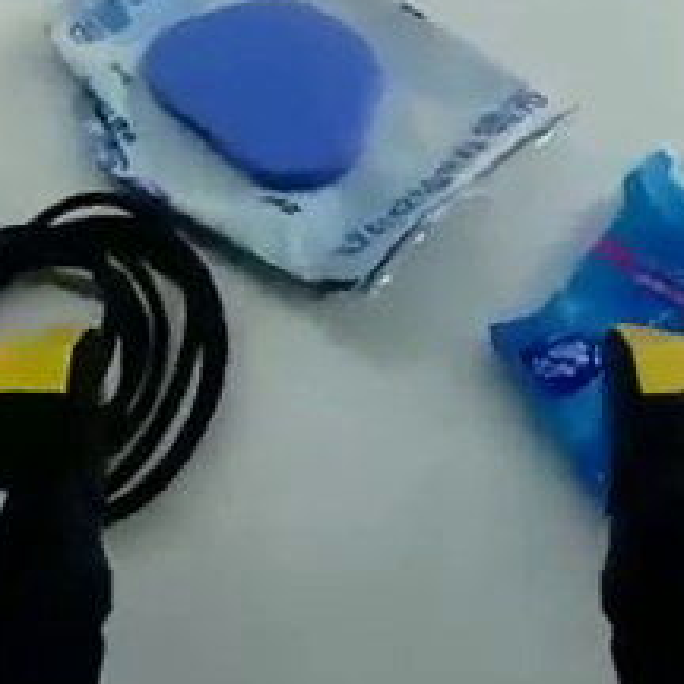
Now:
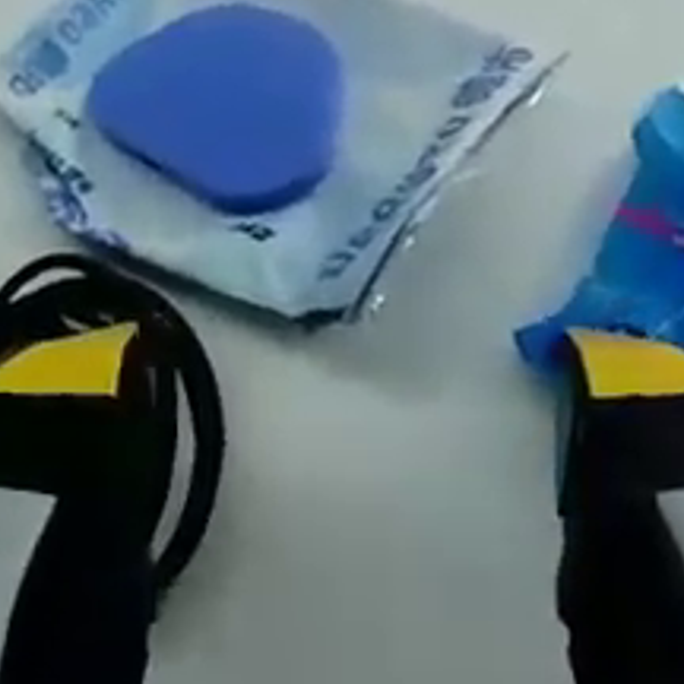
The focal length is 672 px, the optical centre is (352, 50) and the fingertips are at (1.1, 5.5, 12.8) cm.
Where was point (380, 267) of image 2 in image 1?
[391, 254]
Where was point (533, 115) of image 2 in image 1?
[540, 152]
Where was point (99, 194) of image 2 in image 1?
[142, 146]
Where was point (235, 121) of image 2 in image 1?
[278, 106]
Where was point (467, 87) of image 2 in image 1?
[487, 118]
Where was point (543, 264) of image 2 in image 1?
[525, 275]
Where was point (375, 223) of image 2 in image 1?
[390, 217]
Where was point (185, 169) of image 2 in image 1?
[227, 140]
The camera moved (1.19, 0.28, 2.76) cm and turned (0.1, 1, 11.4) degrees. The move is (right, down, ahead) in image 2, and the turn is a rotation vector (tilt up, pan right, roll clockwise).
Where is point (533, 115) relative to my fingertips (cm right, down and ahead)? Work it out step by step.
Match in image 1: (540, 152)
Lens distortion: too large to triangulate
Estimated depth ~ 19.2 cm
Right of the camera = (x - centre x) * depth / focal length = (533 - 352) * 19.2 / 672 = 5.2 cm
Down from the camera = (y - centre y) * depth / focal length = (115 - 50) * 19.2 / 672 = 1.9 cm
From the fingertips = (right, down, depth) - fingertips = (5.2, 1.9, 19.2) - (1.1, 5.5, 12.8) = (4.1, -3.6, 6.4) cm
Between the fingers? no
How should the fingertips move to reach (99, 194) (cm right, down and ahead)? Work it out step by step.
Match in image 1: (142, 146)
Lens distortion: too large to triangulate
Estimated depth ~ 21.2 cm
Right of the camera ~ -8.5 cm
Down from the camera ~ 4.9 cm
From the fingertips = (right, down, depth) - fingertips = (-8.5, 4.9, 21.2) - (1.1, 5.5, 12.8) = (-9.6, -0.6, 8.4) cm
Between the fingers? no
